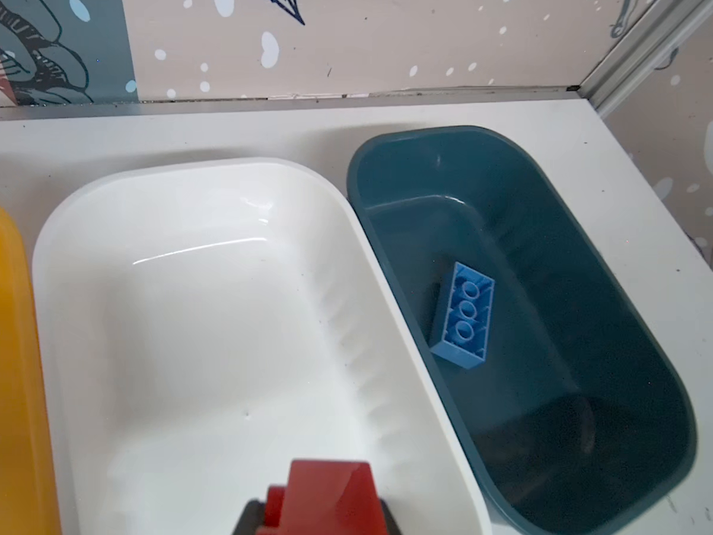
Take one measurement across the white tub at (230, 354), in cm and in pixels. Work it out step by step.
Physical span ~ 16.6 cm
Edges: (52, 441), (436, 394)
Apparent span = sqrt((436 - 52)**2 + (441 - 394)**2) = 387 px
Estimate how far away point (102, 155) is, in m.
0.29
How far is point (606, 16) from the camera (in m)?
0.45
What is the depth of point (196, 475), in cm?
21.2
